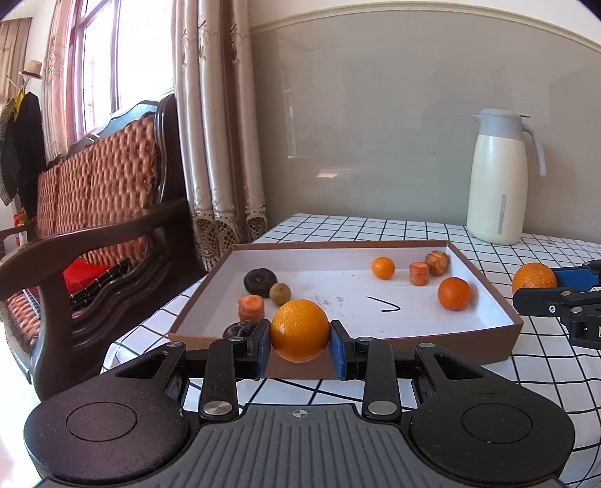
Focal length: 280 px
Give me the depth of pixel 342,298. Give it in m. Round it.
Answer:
Pixel 342,298 sits about 0.34 meters away.
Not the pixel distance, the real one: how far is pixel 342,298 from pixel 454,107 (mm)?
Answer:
I'd say 523 millimeters.
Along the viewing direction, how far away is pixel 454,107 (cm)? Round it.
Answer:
Roughly 50 centimeters from the viewpoint.
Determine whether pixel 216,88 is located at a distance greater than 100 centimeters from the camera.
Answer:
nope
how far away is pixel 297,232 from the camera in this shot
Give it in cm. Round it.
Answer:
I'd estimate 60 centimeters.
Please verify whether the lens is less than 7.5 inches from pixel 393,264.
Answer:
nope
